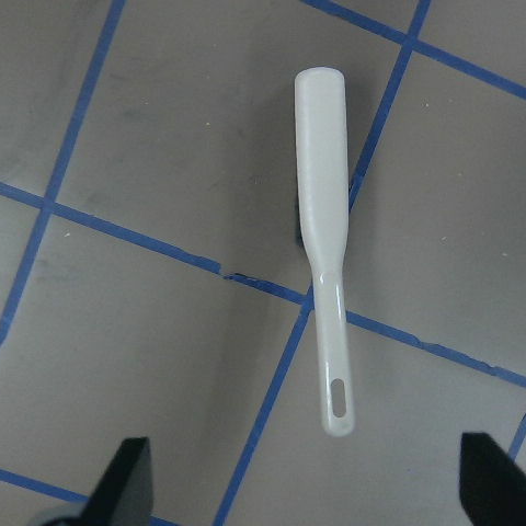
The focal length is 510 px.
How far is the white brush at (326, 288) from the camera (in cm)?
37.8
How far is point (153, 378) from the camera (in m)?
0.45
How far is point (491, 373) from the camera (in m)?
0.47
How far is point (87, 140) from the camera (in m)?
0.42
